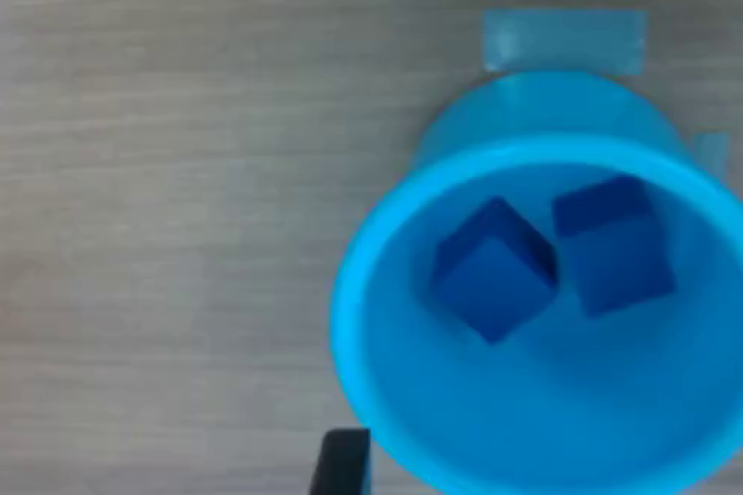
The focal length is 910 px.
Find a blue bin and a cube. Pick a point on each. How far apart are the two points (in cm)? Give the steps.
Blue bin: at (631, 401), depth ~ 23.8 cm
Cube: at (494, 269), depth ~ 25.2 cm
Gap across the image ~ 4.7 cm
Depth gap = 25.2 - 23.8 = 1.4 cm
Distance = sqrt(gap across the image**2 + depth gap**2) = sqrt(4.7**2 + 1.4**2) = 4.9 cm
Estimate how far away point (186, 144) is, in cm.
27.3
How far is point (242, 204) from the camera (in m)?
0.279
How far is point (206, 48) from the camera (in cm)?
26.0
